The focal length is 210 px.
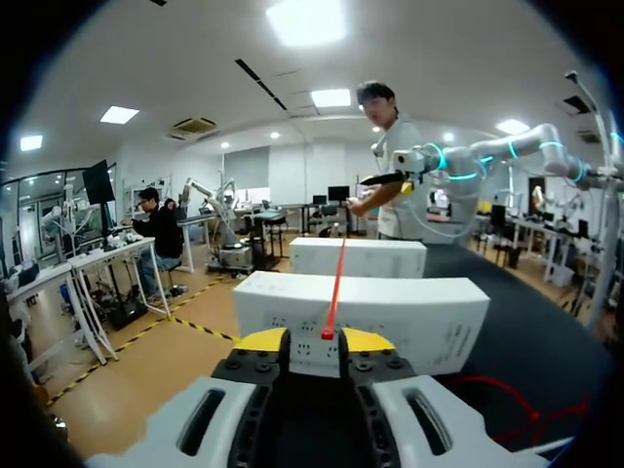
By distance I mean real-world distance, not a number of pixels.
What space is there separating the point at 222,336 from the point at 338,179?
4652 mm

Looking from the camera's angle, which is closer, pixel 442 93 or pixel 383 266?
pixel 383 266

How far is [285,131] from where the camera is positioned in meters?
4.24

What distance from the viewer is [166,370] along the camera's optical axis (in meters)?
0.86

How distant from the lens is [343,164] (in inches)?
198.03

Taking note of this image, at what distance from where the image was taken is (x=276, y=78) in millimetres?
2075

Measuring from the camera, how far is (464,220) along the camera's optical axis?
1929mm

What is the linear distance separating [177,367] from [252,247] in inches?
75.17

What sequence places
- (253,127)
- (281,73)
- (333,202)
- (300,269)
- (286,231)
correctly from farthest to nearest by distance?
(286,231), (333,202), (253,127), (281,73), (300,269)

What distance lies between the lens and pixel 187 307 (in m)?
1.69

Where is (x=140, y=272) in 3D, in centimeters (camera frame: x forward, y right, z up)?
(154.4, -181.7, -32.6)

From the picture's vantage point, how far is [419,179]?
1.776ft

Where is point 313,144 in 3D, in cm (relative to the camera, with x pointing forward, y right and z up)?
(506.4, -8.4, 254.9)

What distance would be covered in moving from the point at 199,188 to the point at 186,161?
311.6 cm

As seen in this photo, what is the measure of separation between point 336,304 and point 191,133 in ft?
15.79

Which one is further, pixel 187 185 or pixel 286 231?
pixel 286 231

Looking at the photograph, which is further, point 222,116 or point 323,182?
point 323,182

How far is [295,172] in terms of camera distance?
5.38 metres

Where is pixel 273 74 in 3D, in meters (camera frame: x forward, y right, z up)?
(1.964, -0.551, 2.129)

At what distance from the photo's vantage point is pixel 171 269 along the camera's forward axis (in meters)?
1.82

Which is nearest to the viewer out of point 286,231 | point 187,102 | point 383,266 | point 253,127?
point 383,266

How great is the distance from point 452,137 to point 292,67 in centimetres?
401.0

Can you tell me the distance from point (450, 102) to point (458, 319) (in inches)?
148.28
